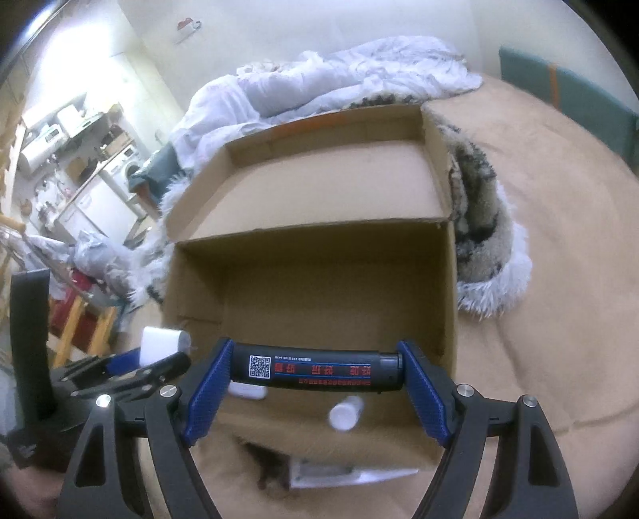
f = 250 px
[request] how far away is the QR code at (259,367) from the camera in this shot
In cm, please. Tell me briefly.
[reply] About 10.3cm from the camera.
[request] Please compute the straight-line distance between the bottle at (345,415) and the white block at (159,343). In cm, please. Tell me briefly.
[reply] About 17.8cm apart.
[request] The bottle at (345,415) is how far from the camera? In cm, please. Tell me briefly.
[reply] Close to 19.8cm.
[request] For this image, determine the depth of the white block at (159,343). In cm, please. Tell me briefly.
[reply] Approximately 17.6cm.
